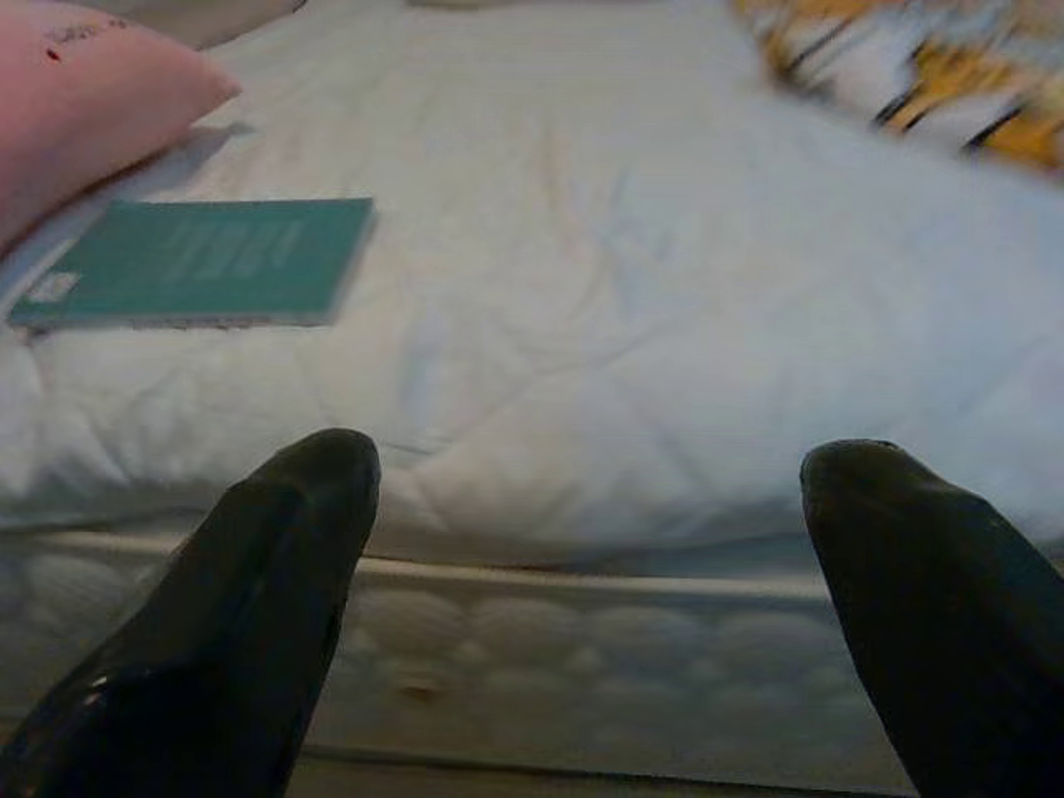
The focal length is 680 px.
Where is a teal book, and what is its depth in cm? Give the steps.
Pixel: (198, 263)
Opposite edges: (45, 269), (357, 258)
Size in the image = √((357 - 45)² + (269 - 258)²) = 312 px
Real size ≈ 21.8 cm
Depth = focal length × real size / size in the image = 680 × 21.8 / 312 = 47.5 cm
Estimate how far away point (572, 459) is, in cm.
36.8
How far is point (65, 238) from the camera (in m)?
0.500
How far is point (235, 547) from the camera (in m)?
0.066
